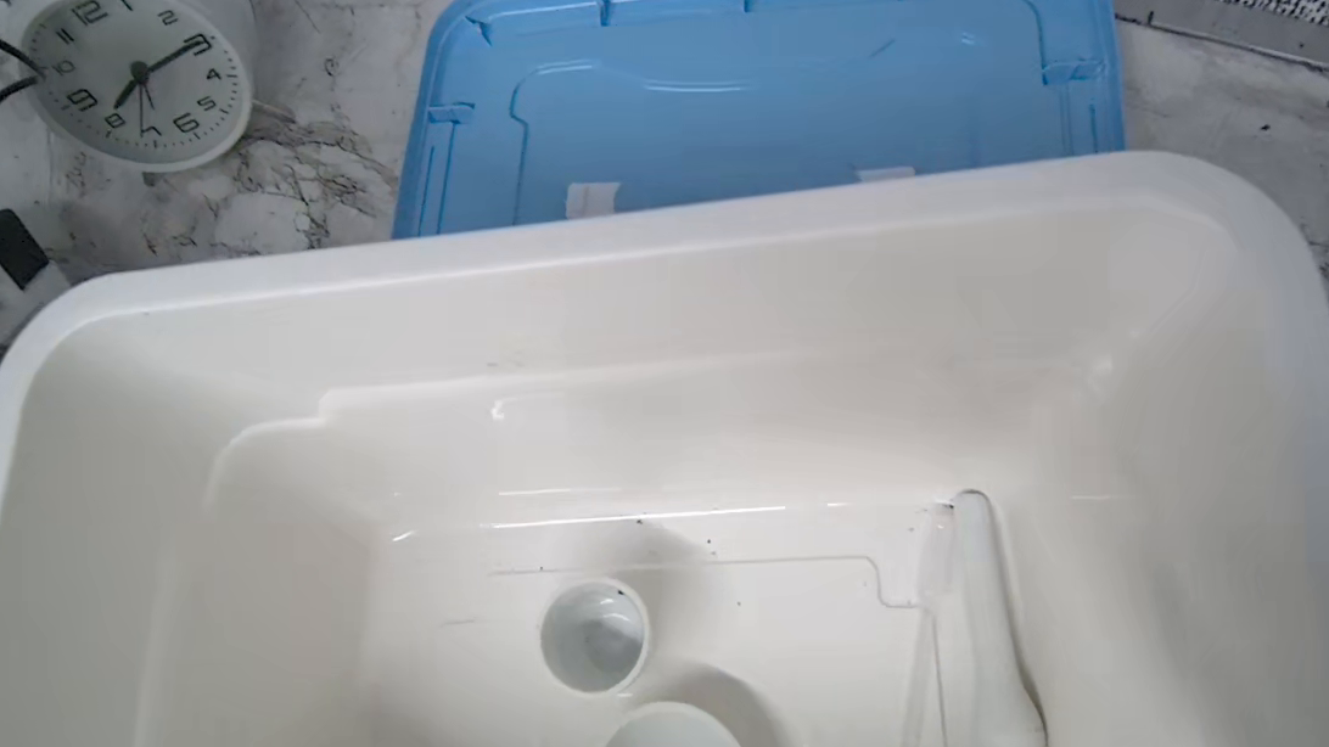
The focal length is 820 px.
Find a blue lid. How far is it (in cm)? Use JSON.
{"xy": [913, 54], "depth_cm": 39.2}
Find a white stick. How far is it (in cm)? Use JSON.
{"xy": [1010, 729], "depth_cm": 30.7}
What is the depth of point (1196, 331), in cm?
19.2
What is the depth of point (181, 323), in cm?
22.8
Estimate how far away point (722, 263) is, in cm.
20.4
